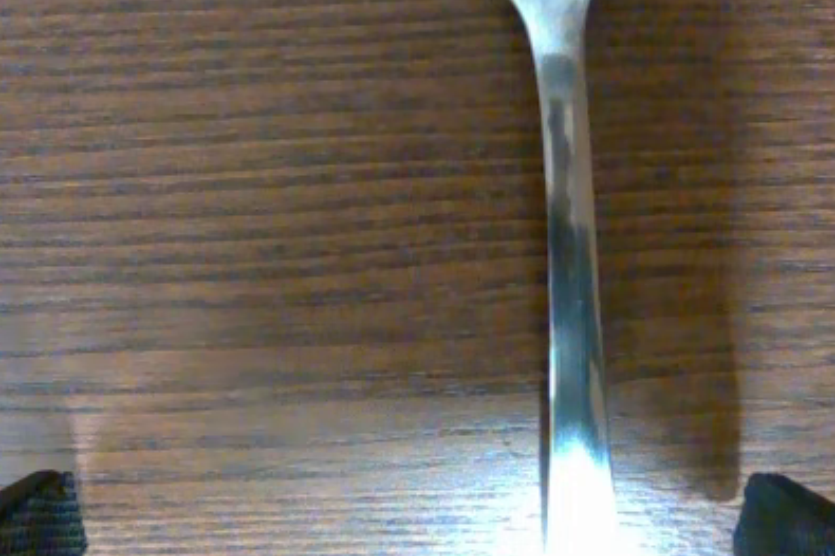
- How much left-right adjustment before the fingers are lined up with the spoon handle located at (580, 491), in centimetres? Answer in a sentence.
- Measured left/right from the fingertips, the spoon handle located at (580, 491) sits 2.7 centimetres to the right.
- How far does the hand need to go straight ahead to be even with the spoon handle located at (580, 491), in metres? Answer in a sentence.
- The forward offset of the spoon handle located at (580, 491) from the gripper's fingertips along the gripper's pointing direction is 0.006 metres.
